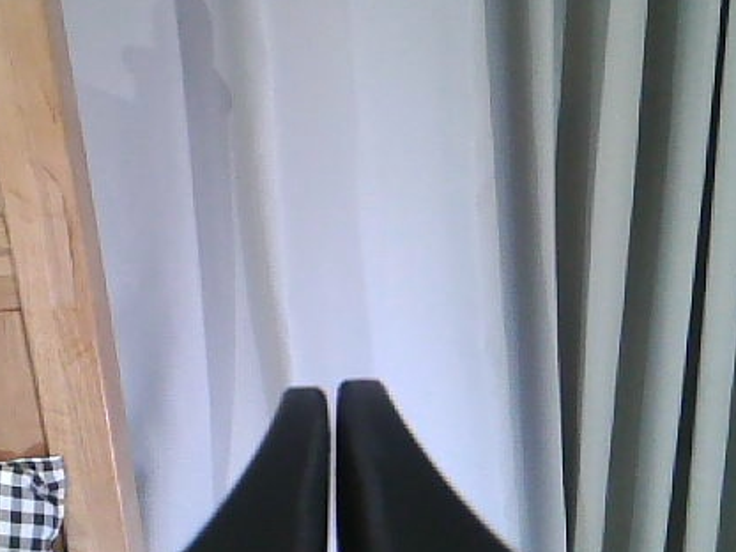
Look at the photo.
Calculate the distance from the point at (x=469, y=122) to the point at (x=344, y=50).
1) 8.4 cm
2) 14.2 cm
2) 14.2 cm

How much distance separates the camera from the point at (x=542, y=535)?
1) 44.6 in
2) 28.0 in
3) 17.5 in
1) 44.6 in

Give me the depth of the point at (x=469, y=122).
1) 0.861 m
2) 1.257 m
1) 0.861 m

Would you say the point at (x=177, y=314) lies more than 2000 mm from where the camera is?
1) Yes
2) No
2) No

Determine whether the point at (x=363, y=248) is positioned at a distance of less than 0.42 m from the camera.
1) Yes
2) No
2) No

